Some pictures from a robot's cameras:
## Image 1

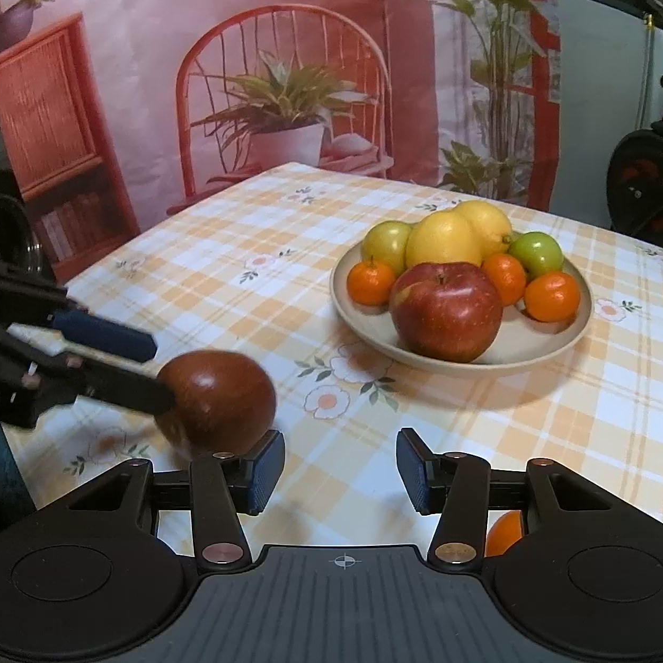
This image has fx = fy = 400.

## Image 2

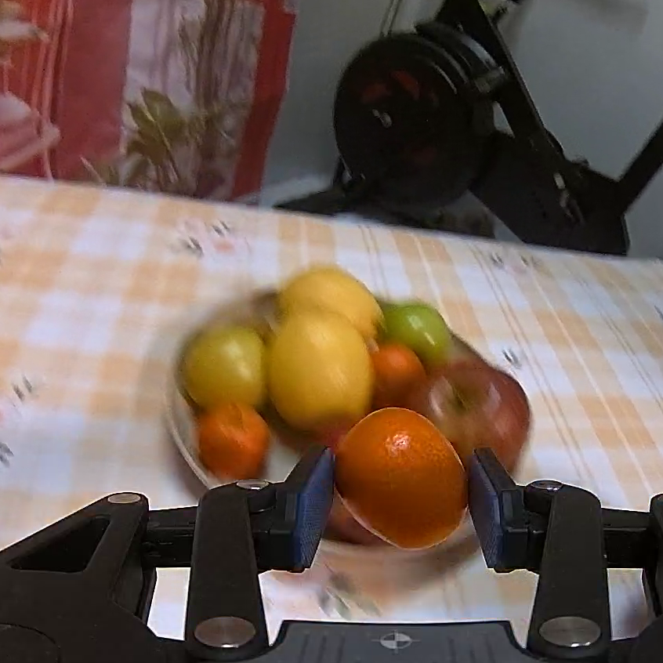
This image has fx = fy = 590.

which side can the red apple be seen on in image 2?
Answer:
right
